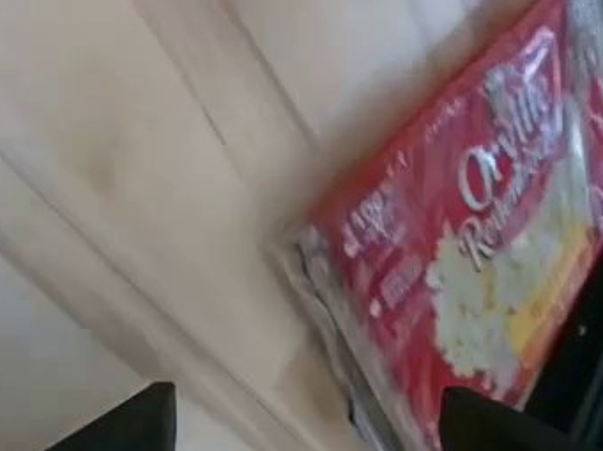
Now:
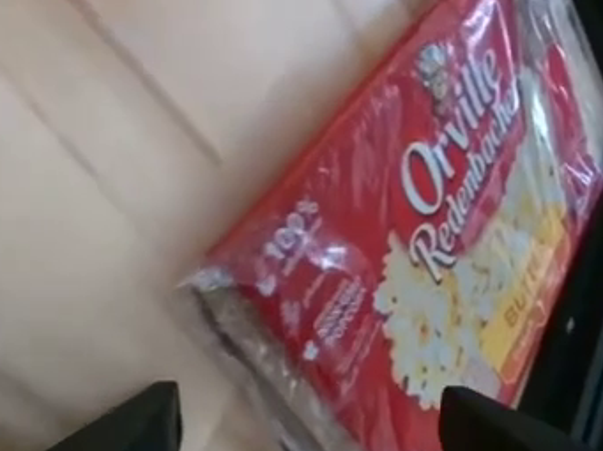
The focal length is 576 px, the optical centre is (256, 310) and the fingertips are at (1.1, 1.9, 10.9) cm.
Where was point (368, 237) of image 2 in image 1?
[428, 222]
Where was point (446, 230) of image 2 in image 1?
[490, 226]
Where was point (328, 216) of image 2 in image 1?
[400, 199]
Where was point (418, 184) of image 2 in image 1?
[471, 183]
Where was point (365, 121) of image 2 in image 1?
[436, 123]
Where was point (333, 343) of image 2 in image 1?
[393, 306]
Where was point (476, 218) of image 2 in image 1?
[516, 220]
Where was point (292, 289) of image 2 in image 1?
[368, 254]
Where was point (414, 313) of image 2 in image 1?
[457, 293]
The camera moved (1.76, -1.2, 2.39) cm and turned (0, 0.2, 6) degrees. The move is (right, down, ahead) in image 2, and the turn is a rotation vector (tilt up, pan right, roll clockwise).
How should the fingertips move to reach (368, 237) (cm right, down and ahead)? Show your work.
Same point in image 1: (428, 222)
Lens distortion: small
With the camera's turn undone = (428, 222) rotated by (0, -0.2, -6) degrees = (416, 205)
Parallax in x = 416 − 368 = 48 px
Pixels from centre = 416 − 256 = 160 px
Depth = (focal length × move right − pixels from centre × move ahead) / parallax = (576 × 1.76 − 160 × 2.39) / 48 = (1013.76 − 382.4) / 48 = 631.36 / 48 = 13.2 cm
Right of the camera = (x − centre x) × depth / focal length = (368 − 256) × 13.2 / 576 = 2.6 cm
Down from the camera = (y − centre y) × depth / focal length = (237 − 310) × 13.2 / 576 = -1.7 cm
From the fingertips = (right, down, depth) − fingertips = (2.6, -1.7, 13.2) − (1.1, 1.9, 10.9) = (1.5, -3.6, 2.3) cm
Is that point where the fingertips would close? no
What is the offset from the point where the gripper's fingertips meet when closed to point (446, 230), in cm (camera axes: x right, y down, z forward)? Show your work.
Same point in image 1: (490, 226)
Lens distortion: small
With the camera's turn undone = (490, 226) rotated by (0, -0.2, -6) degrees = (478, 202)
Parallax in x = 478 − 446 = 32 px
Pixels from centre = 478 − 256 = 222 px
Depth = (focal length × move right − pixels from centre × move ahead) / parallax = (576 × 1.76 − 222 × 2.39) / 32 = (1013.76 − 530.58) / 32 = 483.18 / 32 = 15.1 cm
Right of the camera = (x − centre x) × depth / focal length = (446 − 256) × 15.1 / 576 = 5.0 cm
Down from the camera = (y − centre y) × depth / focal length = (230 − 310) × 15.1 / 576 = -2.1 cm
From the fingertips = (right, down, depth) − fingertips = (5.0, -2.1, 15.1) − (1.1, 1.9, 10.9) = (3.9, -4.0, 4.2) cm
Is that point where the fingertips would close? no
